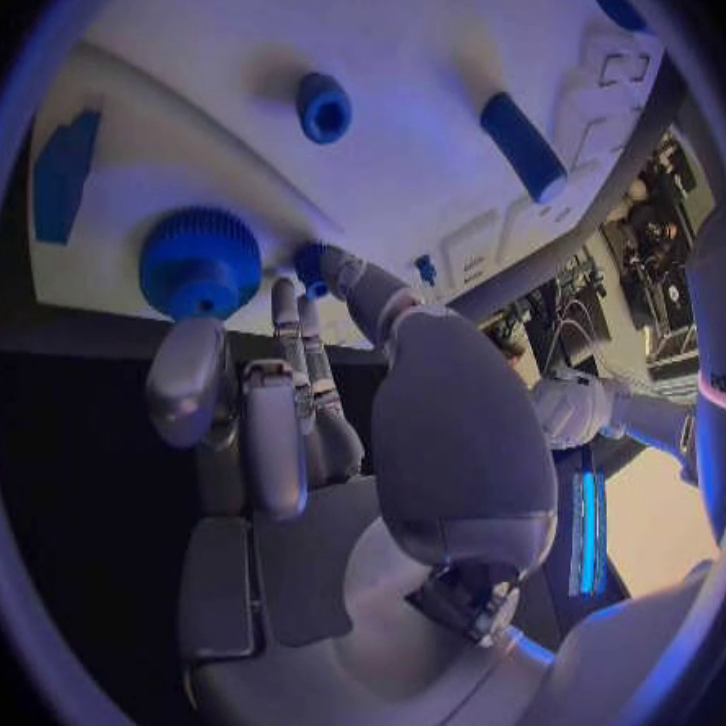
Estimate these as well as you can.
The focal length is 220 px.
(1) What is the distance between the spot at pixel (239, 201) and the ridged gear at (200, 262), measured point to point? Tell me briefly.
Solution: Best guess: 0.026 m.
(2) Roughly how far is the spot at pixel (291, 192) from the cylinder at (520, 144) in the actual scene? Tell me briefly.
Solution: 0.100 m or so.
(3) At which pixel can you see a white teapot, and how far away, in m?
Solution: I can't answer that: there isn't a white teapot in the photo.
